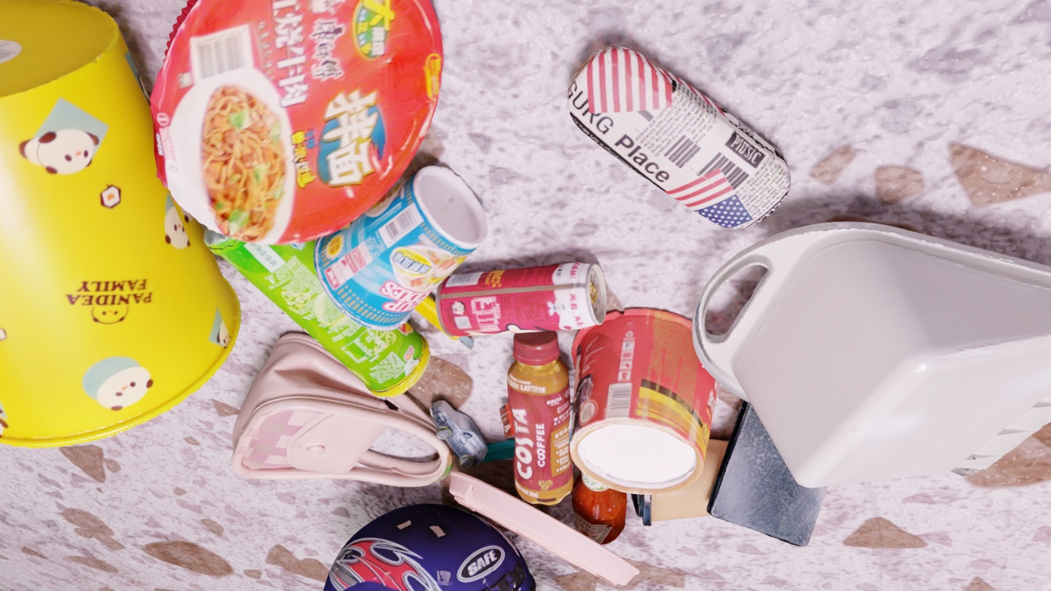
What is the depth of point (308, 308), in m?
0.605
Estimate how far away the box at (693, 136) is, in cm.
49.3
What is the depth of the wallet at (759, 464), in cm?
67.8
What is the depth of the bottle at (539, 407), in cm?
70.1
